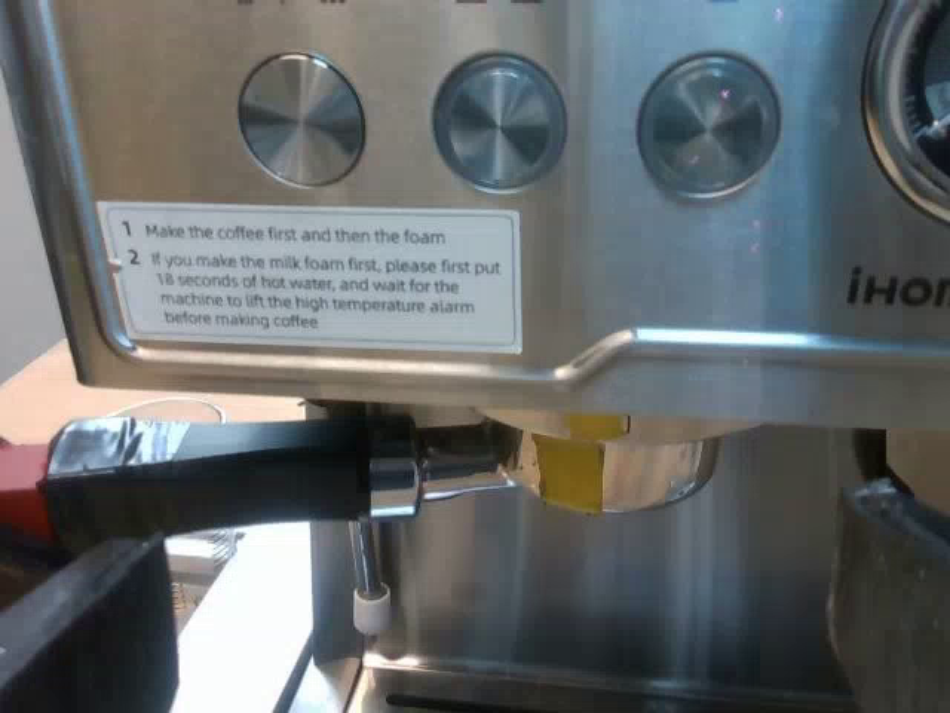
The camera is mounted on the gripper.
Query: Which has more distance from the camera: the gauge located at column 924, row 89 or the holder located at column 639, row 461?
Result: The holder.
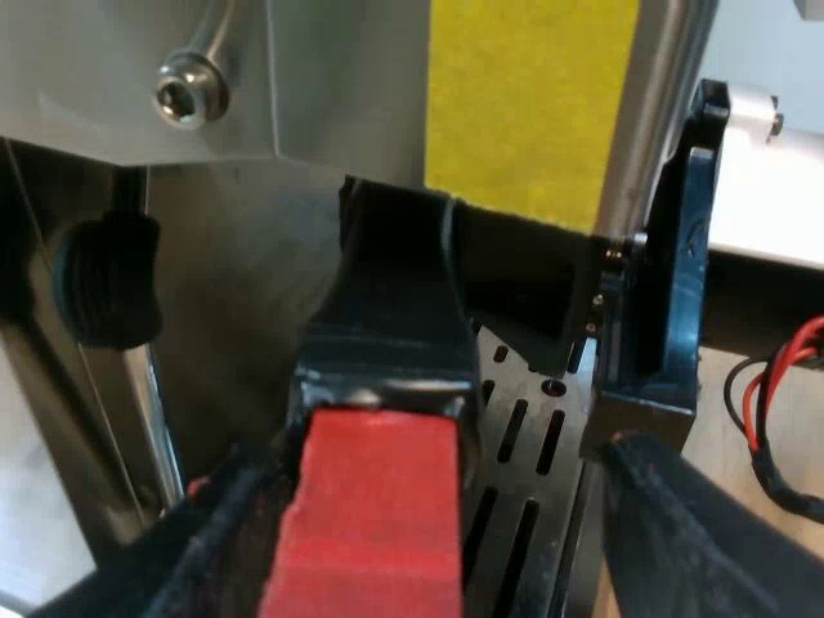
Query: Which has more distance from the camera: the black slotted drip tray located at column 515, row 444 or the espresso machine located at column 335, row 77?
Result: The black slotted drip tray.
